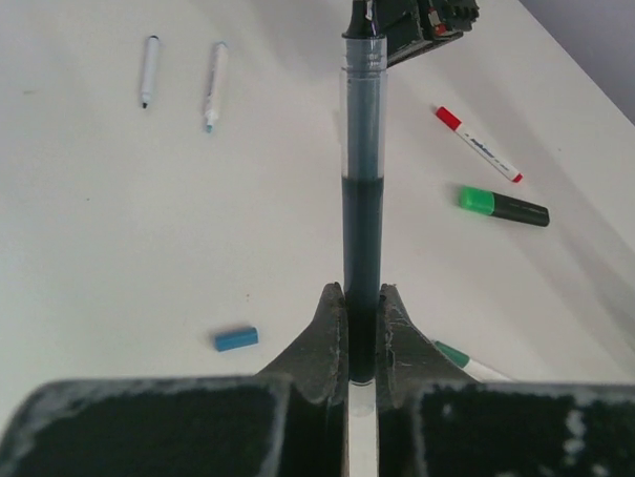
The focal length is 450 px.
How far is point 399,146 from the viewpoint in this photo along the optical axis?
0.472m

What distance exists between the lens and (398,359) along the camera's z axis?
0.278 feet

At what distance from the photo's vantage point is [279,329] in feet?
1.191

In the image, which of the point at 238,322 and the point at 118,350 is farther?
the point at 238,322

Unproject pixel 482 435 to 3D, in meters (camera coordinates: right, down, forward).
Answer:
(0.012, 0.014, 0.030)

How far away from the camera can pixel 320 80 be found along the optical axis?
489mm

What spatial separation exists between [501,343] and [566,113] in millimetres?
353

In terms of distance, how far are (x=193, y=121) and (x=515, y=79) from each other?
41.5 cm

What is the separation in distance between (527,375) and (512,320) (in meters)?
0.051

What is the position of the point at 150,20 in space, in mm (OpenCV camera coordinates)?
(-164, -218, 471)

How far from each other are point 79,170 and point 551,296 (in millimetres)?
445

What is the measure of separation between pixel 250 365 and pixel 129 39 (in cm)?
33.2

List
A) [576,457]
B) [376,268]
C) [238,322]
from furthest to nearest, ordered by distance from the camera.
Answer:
1. [238,322]
2. [376,268]
3. [576,457]

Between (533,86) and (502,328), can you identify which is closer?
(502,328)

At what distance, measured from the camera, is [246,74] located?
1.540ft

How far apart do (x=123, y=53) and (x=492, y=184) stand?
0.393 metres

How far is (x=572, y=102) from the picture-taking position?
58.1cm

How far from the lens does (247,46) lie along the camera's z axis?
1.594 feet

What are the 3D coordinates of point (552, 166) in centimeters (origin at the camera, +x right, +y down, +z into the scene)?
(28.5, -8.7, 51.5)

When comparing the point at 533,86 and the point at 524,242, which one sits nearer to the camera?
the point at 524,242

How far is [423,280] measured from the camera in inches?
16.11

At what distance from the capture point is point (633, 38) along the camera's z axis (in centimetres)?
59.4

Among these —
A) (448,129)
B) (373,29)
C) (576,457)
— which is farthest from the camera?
(448,129)
